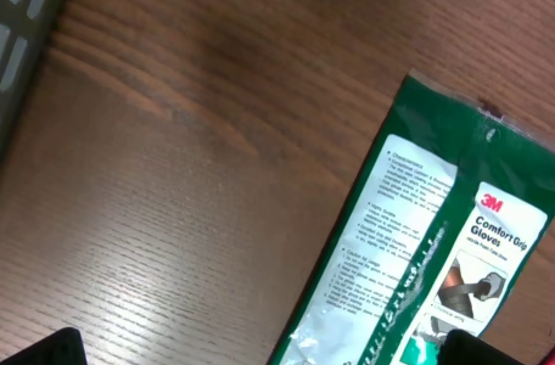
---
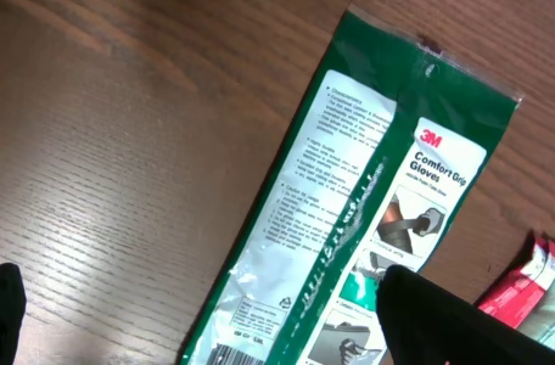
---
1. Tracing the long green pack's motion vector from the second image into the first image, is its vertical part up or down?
down
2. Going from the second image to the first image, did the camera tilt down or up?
up
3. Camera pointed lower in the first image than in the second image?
no
